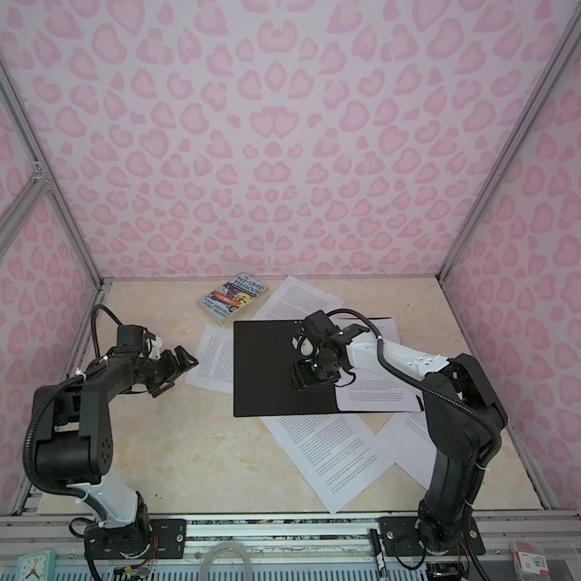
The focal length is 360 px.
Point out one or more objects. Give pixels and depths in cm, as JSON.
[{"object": "colourful paperback book", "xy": [235, 294], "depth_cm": 115.5}]
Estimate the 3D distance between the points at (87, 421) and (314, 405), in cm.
61.0
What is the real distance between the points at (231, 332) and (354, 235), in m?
0.497
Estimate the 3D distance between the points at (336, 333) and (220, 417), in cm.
39.4
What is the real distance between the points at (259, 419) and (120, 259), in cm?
70.2
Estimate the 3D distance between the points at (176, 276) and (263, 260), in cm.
30.9
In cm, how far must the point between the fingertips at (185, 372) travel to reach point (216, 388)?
9.5
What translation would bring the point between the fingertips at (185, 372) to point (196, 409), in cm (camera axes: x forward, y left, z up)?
-2.1, -3.4, -9.3
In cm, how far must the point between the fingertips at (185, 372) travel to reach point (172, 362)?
11.1
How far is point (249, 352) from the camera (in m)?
1.039
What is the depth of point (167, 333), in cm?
109.0
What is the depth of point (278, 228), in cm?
112.1
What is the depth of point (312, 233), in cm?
113.8
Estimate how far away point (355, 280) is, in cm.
123.4
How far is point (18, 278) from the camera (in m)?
0.879
